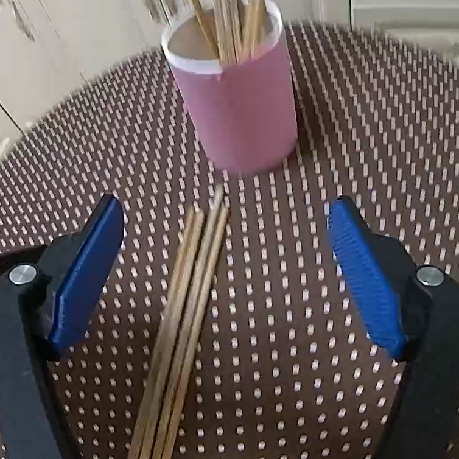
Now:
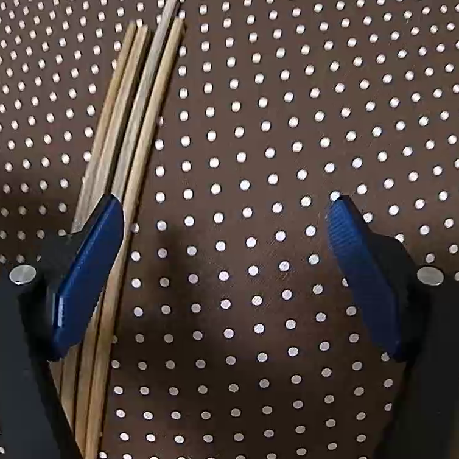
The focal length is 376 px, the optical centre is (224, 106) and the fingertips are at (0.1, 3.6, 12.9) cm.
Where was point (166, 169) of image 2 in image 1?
[219, 310]
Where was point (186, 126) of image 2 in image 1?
[232, 283]
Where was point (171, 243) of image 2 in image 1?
[224, 355]
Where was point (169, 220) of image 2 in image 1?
[222, 342]
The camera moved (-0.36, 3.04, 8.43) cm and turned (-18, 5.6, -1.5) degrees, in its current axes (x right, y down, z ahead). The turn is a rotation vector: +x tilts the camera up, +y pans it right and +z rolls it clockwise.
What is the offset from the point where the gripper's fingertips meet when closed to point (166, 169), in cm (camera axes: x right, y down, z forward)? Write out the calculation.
Match in image 1: (219, 310)
Lens distortion: significant, but it mostly cancels in the depth
Without the rotation = (219, 310) rotated by (18, -5.6, 1.5) degrees = (181, 176)
Shift in x = 181 - 166 = 15 px
Pixels from centre = 181 - 224 = -43 px
Depth = (focal length * move right - pixels from centre * move ahead) / shift = (376 * (-0.36) - (-43) * 8.43) / 15 = (-135.36 - (-362.49)) / 15 = 227.13 / 15 = 15.1 cm
Right of the camera = (x - centre x) * depth / focal length = (166 - 224) * 15.1 / 376 = -2.3 cm
Down from the camera = (y - centre y) * depth / focal length = (169 - 106) * 15.1 / 376 = 2.5 cm
Offset = (right, down, depth) - fingertips = (-2.3, 2.5, 15.1) - (0.1, 3.6, 12.9) = (-2.4, -1.1, 2.2) cm
Would the fingertips close on that exact spot? no
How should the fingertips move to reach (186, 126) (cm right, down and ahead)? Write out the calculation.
Match in image 1: (232, 283)
Lens distortion: too large to triangulate
Estimated depth: about 16.0 cm
Right of the camera = (x - centre x) * depth / focal length = (186 - 224) * 16.0 / 376 = -1.6 cm
Down from the camera = (y - centre y) * depth / focal length = (126 - 106) * 16.0 / 376 = 0.9 cm
Offset = (right, down, depth) - fingertips = (-1.6, 0.9, 16.0) - (0.1, 3.6, 12.9) = (-1.7, -2.7, 3.1) cm
Would the fingertips close on that exact spot? no
